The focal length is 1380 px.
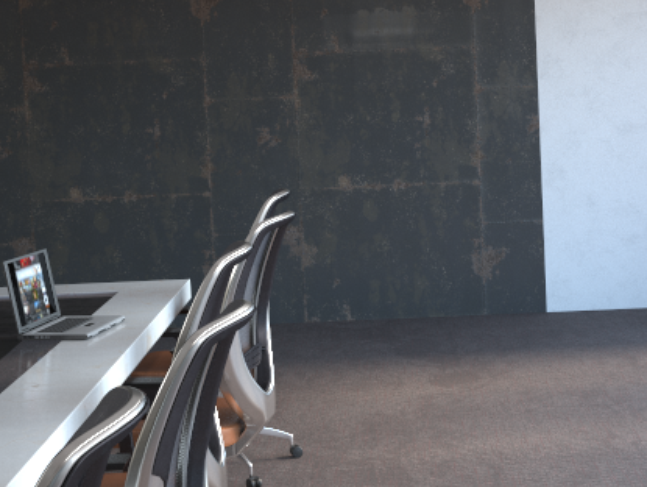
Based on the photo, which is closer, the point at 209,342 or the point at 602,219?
the point at 209,342

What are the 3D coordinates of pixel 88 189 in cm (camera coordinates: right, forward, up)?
(-157, 927, 36)

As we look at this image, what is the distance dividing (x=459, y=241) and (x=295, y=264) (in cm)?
110

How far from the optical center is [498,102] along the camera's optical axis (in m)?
9.11

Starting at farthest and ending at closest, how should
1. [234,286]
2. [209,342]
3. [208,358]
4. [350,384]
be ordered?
1. [350,384]
2. [234,286]
3. [208,358]
4. [209,342]

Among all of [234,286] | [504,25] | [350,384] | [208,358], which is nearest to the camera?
[208,358]

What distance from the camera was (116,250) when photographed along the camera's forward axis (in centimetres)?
931

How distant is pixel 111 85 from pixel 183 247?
1182 millimetres

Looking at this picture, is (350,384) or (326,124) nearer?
(350,384)

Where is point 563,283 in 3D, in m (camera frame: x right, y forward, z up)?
(1.60, 9.25, -0.26)

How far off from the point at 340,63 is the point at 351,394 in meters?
2.76

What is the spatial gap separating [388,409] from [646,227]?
10.3 ft

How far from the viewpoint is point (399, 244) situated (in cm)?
925

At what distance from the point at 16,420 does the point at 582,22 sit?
6188mm

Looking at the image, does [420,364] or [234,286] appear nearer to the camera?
[234,286]

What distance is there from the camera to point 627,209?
30.1 feet

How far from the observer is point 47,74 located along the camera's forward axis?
30.1ft

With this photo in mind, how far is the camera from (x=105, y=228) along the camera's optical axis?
9.30m

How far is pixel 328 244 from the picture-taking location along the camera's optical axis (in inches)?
365

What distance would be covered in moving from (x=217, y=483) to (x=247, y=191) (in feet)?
17.9

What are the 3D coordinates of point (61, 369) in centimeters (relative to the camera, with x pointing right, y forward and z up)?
(-82, 437, -39)

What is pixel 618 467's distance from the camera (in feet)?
18.5

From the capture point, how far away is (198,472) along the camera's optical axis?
10.1 feet
